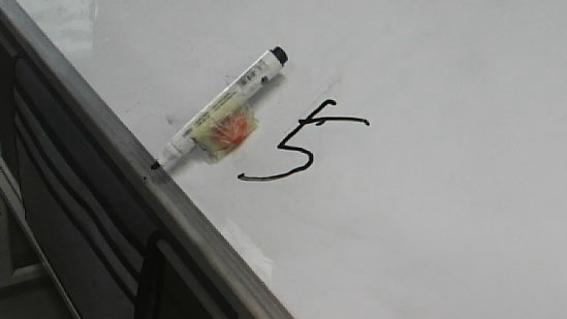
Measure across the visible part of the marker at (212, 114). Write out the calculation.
Real size ≈ 14.0 cm
Endpoints: (152, 168), (284, 51)
Size in the image = √((284 - 152)² + (168 - 51)²) = 176 px
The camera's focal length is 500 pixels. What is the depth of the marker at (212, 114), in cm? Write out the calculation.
Depth = focal length · real size / size in the image = 500 · 14.0 / 176 = 39.8 cm
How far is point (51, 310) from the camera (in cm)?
117.1
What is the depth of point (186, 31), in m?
0.454
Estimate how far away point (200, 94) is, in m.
0.421
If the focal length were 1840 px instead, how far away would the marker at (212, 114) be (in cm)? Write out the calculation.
Depth = focal length · real size / size in the image = 1840 · 14.0 / 176 = 146.4 cm
